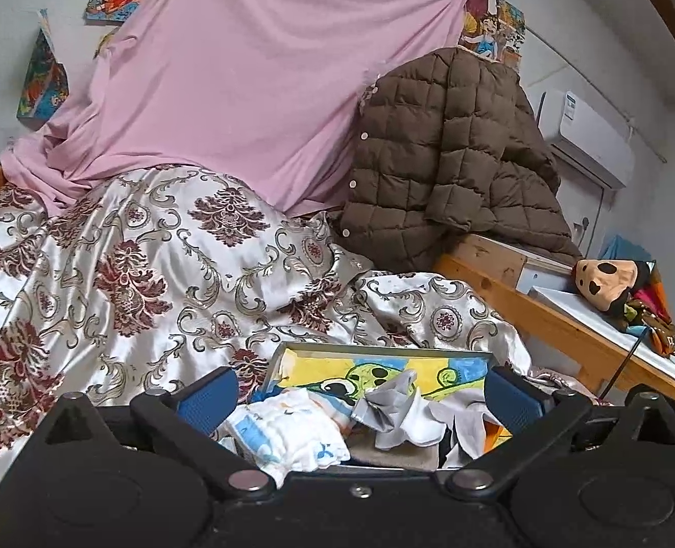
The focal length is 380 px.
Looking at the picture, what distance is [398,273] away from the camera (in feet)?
3.182

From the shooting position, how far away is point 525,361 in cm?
61.5

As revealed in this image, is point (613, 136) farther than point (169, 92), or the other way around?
point (613, 136)

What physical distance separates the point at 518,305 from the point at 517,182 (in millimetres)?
411

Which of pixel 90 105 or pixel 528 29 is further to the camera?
pixel 528 29

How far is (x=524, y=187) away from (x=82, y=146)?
1.144m

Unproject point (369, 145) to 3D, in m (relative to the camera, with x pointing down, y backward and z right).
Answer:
(-0.354, -1.013, 0.086)

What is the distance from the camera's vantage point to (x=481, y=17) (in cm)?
126.5

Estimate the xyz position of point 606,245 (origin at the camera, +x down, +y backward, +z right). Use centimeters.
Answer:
(-19.3, -204.4, 174.2)

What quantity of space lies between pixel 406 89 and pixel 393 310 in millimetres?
597

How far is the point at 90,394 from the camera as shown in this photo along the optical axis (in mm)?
384

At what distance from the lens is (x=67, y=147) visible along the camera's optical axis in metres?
0.706

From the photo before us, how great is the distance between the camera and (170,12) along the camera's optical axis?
88.1 cm

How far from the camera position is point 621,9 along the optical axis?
1.322 m

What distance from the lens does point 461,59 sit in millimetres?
874

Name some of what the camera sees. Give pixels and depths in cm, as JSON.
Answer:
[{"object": "brown quilted jacket", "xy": [448, 166], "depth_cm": 87.0}, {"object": "floral satin bedspread", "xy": [127, 283], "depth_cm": 59.4}, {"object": "plush toy", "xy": [616, 283], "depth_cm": 63.5}, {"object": "crumpled grey sock", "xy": [387, 405], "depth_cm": 42.0}, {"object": "pink sheet", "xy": [255, 95], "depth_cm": 106.6}, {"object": "white printed cloth", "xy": [295, 431], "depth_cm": 38.4}]

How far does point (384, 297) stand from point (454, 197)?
0.921 feet

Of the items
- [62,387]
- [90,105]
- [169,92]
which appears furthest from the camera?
[169,92]
